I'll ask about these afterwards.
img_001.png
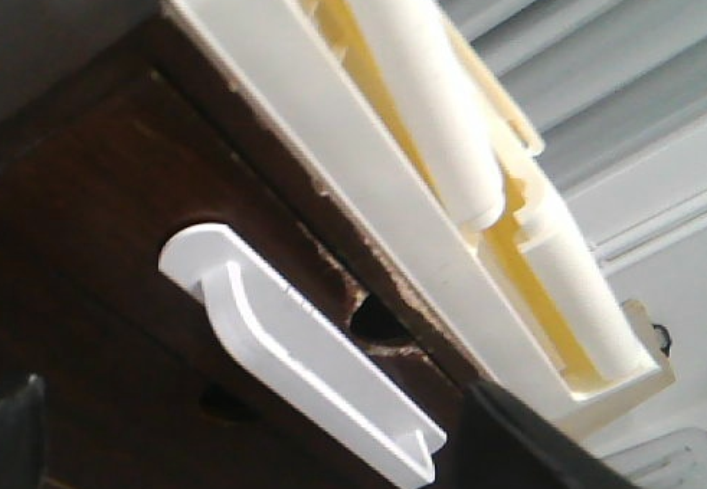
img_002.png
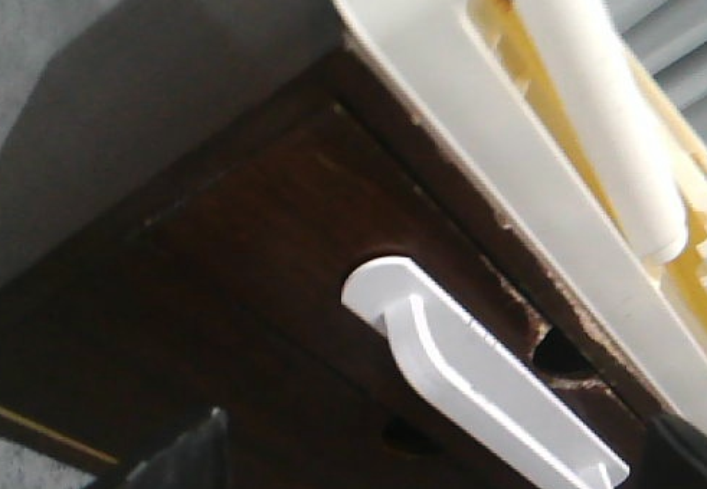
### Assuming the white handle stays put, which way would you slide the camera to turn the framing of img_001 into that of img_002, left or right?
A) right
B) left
B) left

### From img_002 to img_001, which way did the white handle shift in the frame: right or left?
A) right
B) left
B) left

